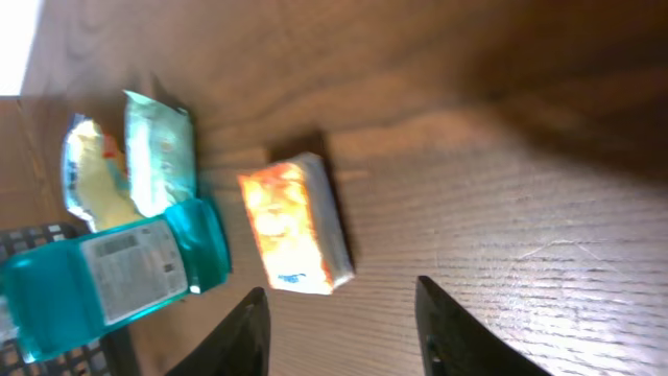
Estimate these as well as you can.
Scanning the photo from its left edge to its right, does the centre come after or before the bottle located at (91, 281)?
After
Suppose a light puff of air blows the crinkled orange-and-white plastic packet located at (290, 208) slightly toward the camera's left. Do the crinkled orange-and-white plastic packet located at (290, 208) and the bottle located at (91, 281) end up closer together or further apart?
Closer together
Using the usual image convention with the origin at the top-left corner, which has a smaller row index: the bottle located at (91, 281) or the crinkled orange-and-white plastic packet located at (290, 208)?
The crinkled orange-and-white plastic packet
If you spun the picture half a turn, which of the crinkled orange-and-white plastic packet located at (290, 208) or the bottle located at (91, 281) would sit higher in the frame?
The bottle
